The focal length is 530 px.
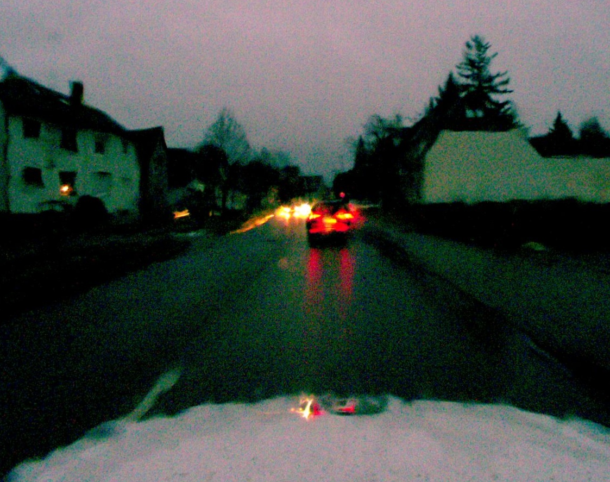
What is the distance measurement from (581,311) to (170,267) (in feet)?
32.8

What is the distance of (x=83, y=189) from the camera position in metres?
36.6

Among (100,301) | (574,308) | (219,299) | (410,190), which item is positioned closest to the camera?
(574,308)

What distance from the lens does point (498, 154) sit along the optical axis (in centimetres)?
4065

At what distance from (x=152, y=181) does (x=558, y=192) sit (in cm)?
3532

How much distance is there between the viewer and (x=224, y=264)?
539 inches

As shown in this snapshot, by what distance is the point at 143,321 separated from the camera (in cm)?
735

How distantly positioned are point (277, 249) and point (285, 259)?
3.24 meters

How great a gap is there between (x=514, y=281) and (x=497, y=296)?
141 cm

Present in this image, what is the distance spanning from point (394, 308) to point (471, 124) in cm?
3683

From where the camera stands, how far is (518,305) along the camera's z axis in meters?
7.42

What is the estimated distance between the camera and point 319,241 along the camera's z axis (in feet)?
66.0

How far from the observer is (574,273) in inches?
367

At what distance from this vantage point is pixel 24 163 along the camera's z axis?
30.9 metres

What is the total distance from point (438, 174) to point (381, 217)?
568cm

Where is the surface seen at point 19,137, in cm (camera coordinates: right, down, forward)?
(-1593, -579, 3033)

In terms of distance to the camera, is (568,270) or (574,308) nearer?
(574,308)

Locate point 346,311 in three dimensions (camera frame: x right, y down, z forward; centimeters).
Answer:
(60, 97, 753)

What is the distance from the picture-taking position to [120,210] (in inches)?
1653

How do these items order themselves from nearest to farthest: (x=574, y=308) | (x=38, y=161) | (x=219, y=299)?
(x=574, y=308)
(x=219, y=299)
(x=38, y=161)

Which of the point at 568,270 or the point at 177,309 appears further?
the point at 568,270

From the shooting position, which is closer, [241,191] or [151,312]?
[151,312]

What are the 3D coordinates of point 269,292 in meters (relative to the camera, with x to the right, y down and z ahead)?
(-0.59, 0.86, 9.19)
